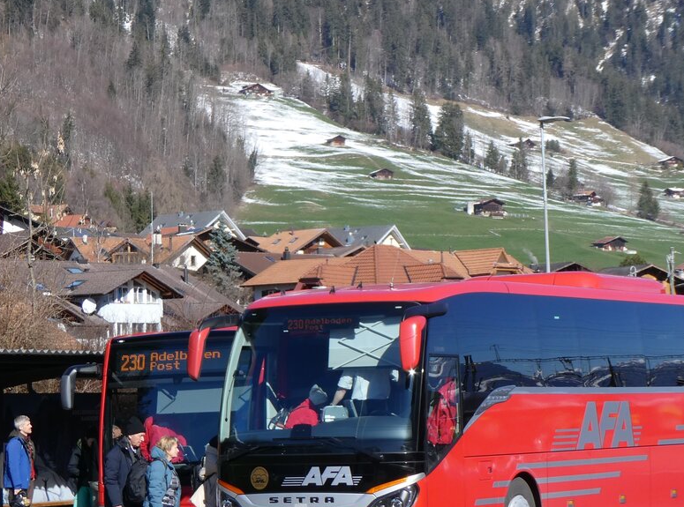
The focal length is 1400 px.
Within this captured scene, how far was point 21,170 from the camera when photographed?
5106 cm

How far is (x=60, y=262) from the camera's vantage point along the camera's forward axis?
68.7 m

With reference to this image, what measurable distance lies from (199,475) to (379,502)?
340 centimetres

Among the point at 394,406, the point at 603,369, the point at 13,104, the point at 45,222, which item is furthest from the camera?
the point at 45,222

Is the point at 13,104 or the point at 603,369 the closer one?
the point at 603,369

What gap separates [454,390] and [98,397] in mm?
8957

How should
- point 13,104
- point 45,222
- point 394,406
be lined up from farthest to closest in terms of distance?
point 45,222
point 13,104
point 394,406

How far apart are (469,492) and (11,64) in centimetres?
2466

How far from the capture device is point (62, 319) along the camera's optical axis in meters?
45.6

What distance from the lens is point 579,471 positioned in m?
16.6

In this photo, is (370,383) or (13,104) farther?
(13,104)

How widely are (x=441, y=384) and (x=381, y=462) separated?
105cm

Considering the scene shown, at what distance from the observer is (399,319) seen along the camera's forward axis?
14697 mm

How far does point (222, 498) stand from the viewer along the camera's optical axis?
49.3 ft

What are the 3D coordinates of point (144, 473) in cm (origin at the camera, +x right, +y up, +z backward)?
(-222, -248, -1570)

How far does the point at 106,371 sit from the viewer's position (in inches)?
717

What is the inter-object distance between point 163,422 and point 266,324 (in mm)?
3280

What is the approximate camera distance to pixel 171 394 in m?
17.9

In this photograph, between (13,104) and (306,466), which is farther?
(13,104)

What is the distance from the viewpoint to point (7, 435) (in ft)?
69.4

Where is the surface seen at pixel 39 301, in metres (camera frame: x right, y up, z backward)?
(-7.66, -1.23, -35.42)

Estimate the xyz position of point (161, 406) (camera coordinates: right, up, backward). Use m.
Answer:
(-2.31, -1.96, -17.91)

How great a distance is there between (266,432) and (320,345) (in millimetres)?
1079
